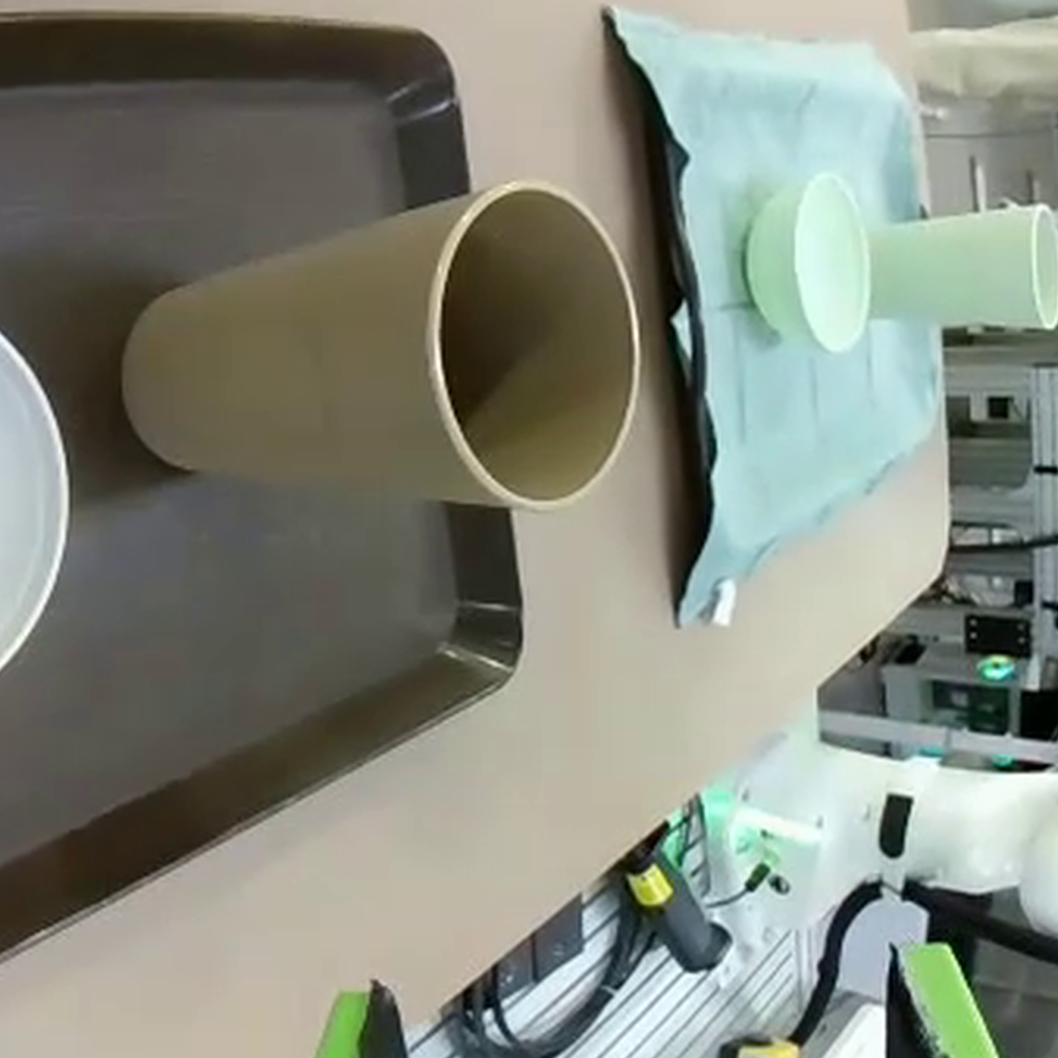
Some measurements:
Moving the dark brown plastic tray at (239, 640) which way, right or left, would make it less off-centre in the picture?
right
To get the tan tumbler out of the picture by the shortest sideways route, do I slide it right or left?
left
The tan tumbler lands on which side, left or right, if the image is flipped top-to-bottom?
left
